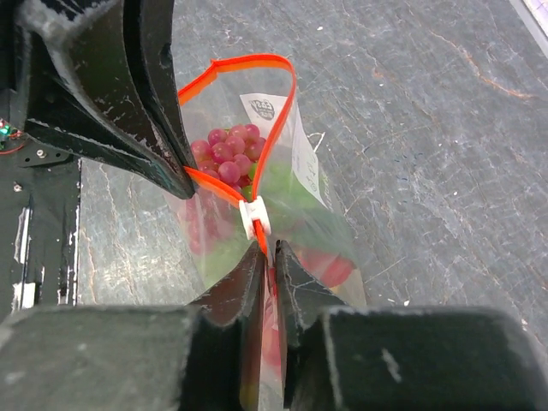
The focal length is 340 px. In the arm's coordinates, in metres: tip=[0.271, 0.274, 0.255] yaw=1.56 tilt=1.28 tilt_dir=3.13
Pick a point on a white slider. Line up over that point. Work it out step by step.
White slider: at (255, 217)
Where the gripper would land: (269, 244)
Error right in the image ≈ -0.005 m
Error up in the image ≈ 0.004 m
Image right, in the arm's axes = (cos(yaw), sin(yaw)) = (cos(1.56), sin(1.56)) = (0.011, 1.000)
Image up, in the arm's axes = (-sin(yaw), cos(yaw)) = (-1.000, 0.011)
Move = error right · image right + error up · image up = -0.005 · (0.011, 1.000) + 0.004 · (-1.000, 0.011) = (-0.004, -0.005) m
Goal = tip + move = (0.271, 0.274) + (-0.004, -0.005) = (0.267, 0.269) m
Distance to move = √((-0.004)² + (-0.005)²) = 0.006 m
Lined up before moving (within 0.02 m)? 0.006 < 0.02, so yes
